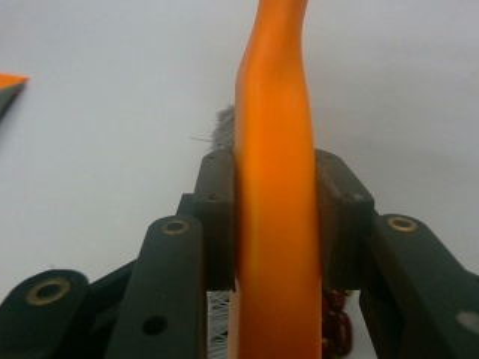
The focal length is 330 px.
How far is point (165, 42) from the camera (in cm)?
21.5
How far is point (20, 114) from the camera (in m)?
0.227
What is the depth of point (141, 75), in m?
0.210
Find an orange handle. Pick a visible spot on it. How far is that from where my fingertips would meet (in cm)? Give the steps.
Where the fingertips would meet: pixel (270, 204), depth ≈ 11.2 cm
Orange handle: pixel (274, 301), depth ≈ 8.0 cm
Forward = object depth - fingertip depth = 8.0 - 11.2 = -3.2 cm
Right of the fingertips ≈ -0.2 cm
Down from the fingertips ≈ 2.2 cm
Distance = √(forward² + right² + down²) = √((-3.2)² + (-0.2)² + 2.2²) = 3.9 cm
